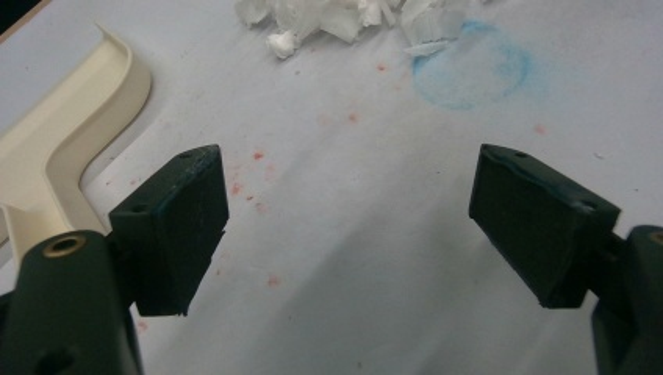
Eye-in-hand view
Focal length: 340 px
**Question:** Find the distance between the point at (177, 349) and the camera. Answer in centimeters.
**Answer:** I'd estimate 12.4 cm.

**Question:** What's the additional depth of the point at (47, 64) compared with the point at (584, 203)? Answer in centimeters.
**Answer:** Roughly 19.9 cm farther from the camera.

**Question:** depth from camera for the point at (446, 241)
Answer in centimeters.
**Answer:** Around 11.2 cm.

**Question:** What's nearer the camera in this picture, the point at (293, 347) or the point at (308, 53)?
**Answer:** It looks like the point at (293, 347) is nearer.

